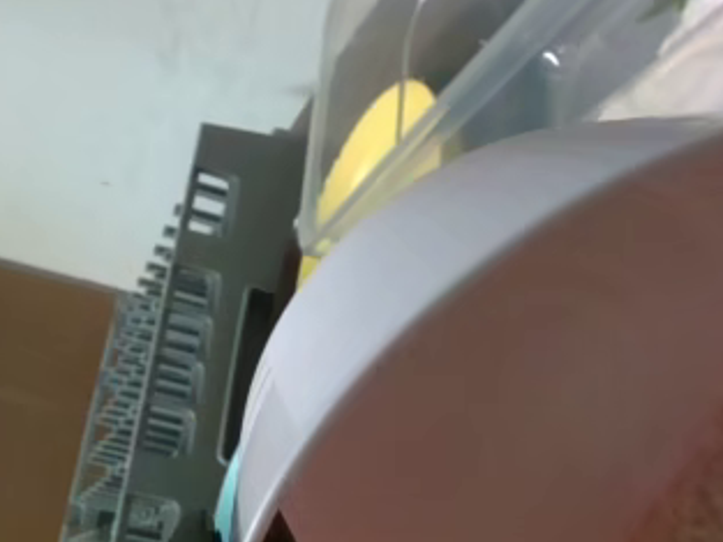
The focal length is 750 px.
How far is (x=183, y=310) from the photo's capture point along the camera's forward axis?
1.944 feet

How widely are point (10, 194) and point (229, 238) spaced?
1.667ft

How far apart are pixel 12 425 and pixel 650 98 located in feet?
3.54

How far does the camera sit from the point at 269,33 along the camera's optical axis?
2.144ft

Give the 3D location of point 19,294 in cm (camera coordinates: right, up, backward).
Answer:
(-55.2, -3.6, -114.1)

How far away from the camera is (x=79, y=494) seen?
3.051 ft

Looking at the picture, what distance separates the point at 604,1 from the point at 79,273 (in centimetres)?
103.3

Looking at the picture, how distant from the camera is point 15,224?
3.435 ft

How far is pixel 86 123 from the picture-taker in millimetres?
800

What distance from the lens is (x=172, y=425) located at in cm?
55.2

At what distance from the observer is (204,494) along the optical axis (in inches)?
21.07

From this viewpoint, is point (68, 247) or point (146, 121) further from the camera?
point (68, 247)

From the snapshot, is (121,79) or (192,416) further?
(121,79)

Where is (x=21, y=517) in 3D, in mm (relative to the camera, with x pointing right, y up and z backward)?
(-504, -370, -1037)

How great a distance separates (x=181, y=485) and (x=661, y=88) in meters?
0.43

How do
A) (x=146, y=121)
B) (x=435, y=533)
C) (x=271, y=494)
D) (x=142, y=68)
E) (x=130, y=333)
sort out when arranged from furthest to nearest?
(x=130, y=333)
(x=146, y=121)
(x=142, y=68)
(x=435, y=533)
(x=271, y=494)

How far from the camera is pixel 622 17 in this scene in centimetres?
28.6

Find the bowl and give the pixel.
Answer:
[599, 395]
